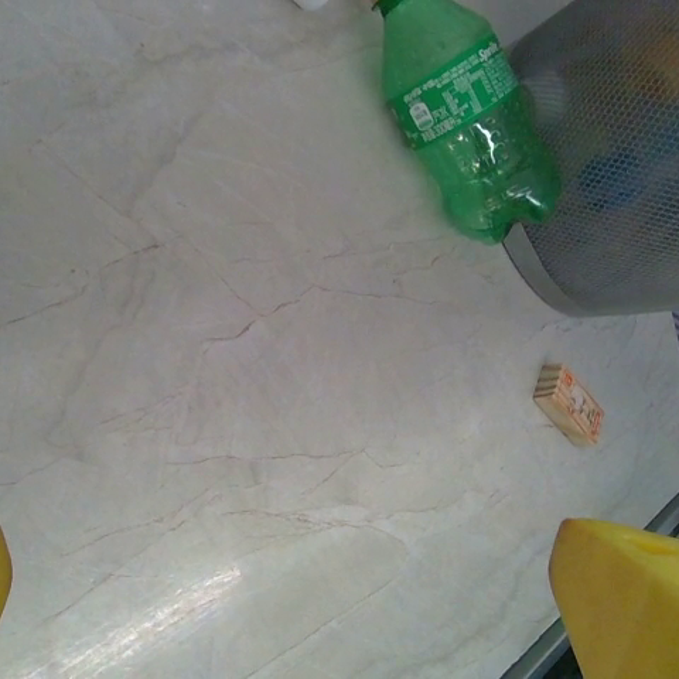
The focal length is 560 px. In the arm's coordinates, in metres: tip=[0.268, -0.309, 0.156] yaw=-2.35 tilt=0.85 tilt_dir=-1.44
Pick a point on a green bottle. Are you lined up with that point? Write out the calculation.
Green bottle: pixel (457, 102)
Going straight down, the gripper lands at: (64, 495)
Offset right in the image ≈ 0.165 m
Offset up in the image ≈ 0.186 m
Image right, in the arm's axes = (cos(yaw), sin(yaw)) = (cos(-2.35), sin(-2.35)) = (-0.703, -0.711)
Image up, in the arm's axes = (-sin(yaw), cos(yaw)) = (0.711, -0.703)
Move = offset right × image right + offset up × image up = 0.165 × (-0.703, -0.711) + 0.186 × (0.711, -0.703) = (0.016, -0.248) m
Target = tip + move = (0.268, -0.309) + (0.016, -0.248) = (0.284, -0.557) m
Distance to move = √(0.016² + (-0.248)²) = 0.249 m
Lined up (within 0.02 m)? 0.249 ≥ 0.02, so no
